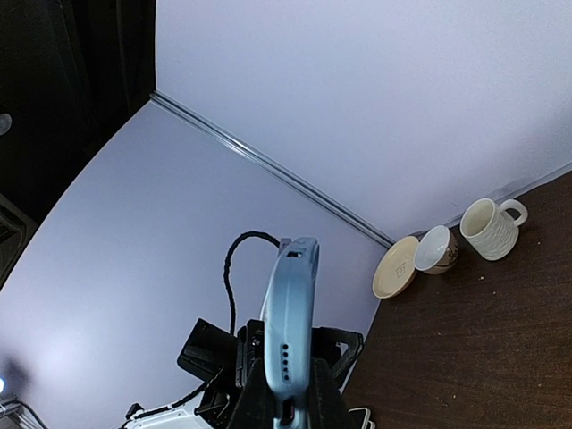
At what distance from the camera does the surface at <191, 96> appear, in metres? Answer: About 0.843m
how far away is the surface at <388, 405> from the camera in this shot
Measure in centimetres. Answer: About 52.4cm
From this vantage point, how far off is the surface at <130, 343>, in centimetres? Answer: About 63.0cm
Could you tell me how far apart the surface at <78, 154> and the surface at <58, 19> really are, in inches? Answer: About 51.6in
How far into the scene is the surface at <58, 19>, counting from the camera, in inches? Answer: About 54.8in
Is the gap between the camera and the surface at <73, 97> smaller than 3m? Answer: Yes
